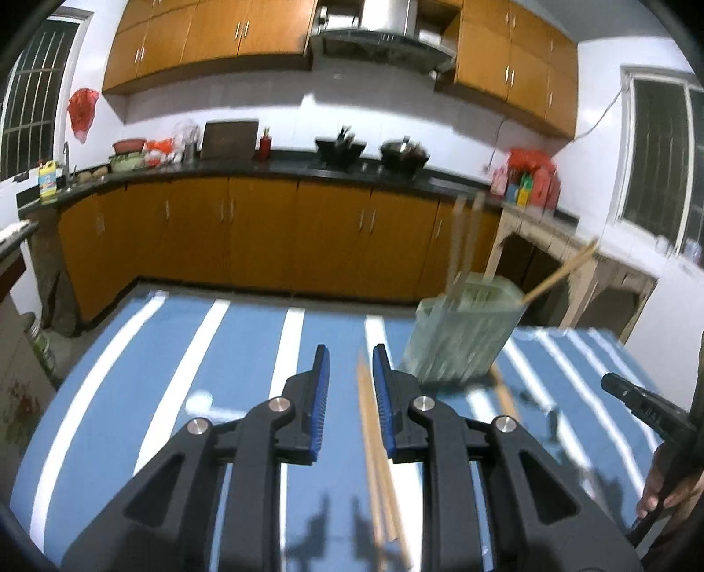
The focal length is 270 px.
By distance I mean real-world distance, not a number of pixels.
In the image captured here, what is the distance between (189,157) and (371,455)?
2141 mm

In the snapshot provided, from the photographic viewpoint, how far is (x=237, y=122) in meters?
1.555

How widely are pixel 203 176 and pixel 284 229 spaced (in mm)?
564

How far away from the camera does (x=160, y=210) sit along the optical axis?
4.246 ft

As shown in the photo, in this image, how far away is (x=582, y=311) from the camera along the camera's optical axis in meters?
0.803

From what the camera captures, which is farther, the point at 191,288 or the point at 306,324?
the point at 191,288

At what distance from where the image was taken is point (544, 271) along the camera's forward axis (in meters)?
1.639

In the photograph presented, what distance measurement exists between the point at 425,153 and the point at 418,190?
33.3cm

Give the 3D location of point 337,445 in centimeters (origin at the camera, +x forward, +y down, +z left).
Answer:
(25.5, 17.1, 1.5)

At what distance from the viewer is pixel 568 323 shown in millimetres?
839

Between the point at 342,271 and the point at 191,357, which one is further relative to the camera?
the point at 342,271

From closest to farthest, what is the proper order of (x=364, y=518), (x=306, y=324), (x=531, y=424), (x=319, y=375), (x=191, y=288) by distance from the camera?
1. (x=319, y=375)
2. (x=364, y=518)
3. (x=531, y=424)
4. (x=306, y=324)
5. (x=191, y=288)

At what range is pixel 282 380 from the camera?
0.326m

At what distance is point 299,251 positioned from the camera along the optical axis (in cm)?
149.9

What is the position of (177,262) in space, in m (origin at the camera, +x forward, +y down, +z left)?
(1.478, -0.157, 1.120)

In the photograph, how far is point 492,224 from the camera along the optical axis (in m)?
1.459

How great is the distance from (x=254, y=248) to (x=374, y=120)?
47.88 inches
